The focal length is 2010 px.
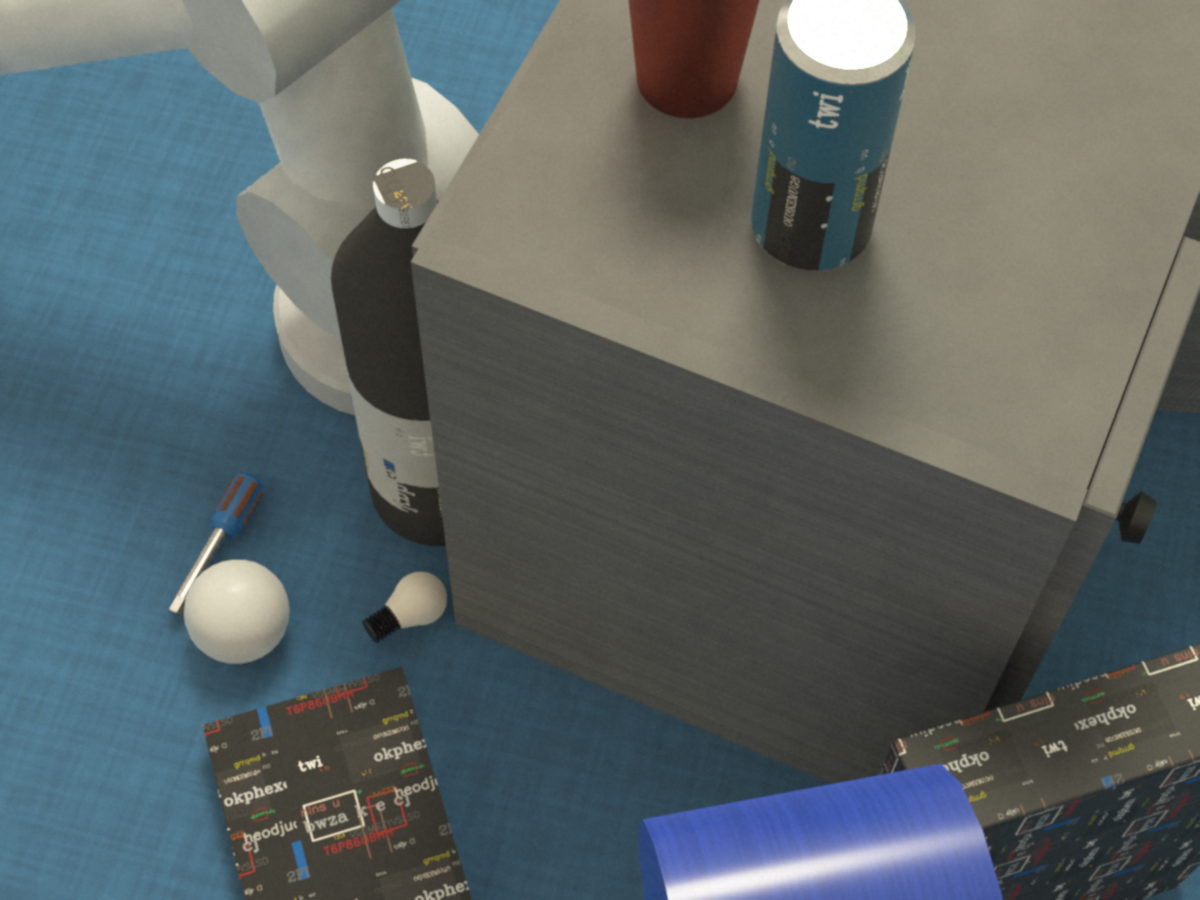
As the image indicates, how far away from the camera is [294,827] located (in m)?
1.115

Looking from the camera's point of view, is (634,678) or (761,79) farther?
(634,678)

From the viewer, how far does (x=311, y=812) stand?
111.9 cm

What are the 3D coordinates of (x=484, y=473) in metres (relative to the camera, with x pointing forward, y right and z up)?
(1.015, -0.058, -0.012)

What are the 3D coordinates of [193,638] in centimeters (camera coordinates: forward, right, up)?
(116.3, -23.5, -10.9)

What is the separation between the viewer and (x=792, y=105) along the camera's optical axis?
0.780 meters

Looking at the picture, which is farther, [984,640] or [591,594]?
[591,594]

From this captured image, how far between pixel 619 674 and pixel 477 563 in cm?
11.3

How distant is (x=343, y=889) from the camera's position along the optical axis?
1.098m

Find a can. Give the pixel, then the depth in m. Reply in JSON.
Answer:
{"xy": [829, 128], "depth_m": 0.780}

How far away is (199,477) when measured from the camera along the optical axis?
125.3cm

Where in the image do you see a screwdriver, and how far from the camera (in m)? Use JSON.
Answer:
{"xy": [223, 528], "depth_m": 1.218}

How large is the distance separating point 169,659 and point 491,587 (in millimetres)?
208

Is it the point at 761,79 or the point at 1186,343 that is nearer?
the point at 761,79

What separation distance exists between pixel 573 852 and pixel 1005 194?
0.465 m

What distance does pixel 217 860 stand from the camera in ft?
3.725

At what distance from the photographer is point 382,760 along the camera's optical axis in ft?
3.721

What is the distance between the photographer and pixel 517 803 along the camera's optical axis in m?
1.154

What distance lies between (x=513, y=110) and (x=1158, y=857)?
0.510 meters
